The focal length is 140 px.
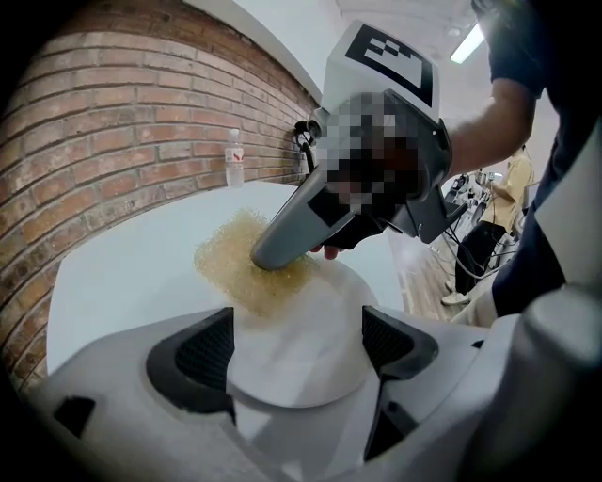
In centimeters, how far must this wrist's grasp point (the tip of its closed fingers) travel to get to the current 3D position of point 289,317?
2.4

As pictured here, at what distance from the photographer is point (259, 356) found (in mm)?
85

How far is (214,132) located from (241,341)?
0.636 meters

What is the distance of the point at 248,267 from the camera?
0.117 metres

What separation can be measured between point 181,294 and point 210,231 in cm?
13.9

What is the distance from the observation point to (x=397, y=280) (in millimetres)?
164

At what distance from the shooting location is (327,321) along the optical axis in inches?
4.56

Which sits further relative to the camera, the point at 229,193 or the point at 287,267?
the point at 229,193

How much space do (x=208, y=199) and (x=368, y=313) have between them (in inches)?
19.50

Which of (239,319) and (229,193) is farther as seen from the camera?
(229,193)

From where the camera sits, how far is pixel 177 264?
15.2cm

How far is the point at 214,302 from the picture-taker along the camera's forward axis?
0.388 ft

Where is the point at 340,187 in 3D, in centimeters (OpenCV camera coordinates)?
(2.6, -3.5, 8.9)

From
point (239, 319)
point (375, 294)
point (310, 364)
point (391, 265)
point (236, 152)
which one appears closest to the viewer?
point (310, 364)

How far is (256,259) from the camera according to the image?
0.115 meters

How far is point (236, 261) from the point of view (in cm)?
11.5

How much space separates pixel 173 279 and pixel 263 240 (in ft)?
0.429

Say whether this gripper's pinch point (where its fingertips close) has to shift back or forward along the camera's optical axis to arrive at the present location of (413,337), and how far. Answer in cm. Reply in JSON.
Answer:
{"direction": "back", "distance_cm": 7.6}

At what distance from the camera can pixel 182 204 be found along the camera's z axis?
13.50 inches

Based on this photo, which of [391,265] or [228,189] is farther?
[228,189]

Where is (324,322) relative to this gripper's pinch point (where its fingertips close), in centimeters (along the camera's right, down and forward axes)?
(1.3, 1.9, 0.5)

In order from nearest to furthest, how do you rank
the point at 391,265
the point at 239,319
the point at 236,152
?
the point at 239,319
the point at 391,265
the point at 236,152

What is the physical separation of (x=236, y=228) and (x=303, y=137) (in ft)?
3.520

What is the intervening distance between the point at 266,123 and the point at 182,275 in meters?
0.832

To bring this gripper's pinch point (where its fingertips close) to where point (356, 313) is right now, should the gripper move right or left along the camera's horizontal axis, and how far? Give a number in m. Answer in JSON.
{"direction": "right", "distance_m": 0.046}

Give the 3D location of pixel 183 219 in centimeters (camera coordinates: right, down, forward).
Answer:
(-25.8, -4.6, 26.2)

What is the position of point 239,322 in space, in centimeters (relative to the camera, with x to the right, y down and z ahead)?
(-5.2, 7.0, 10.7)
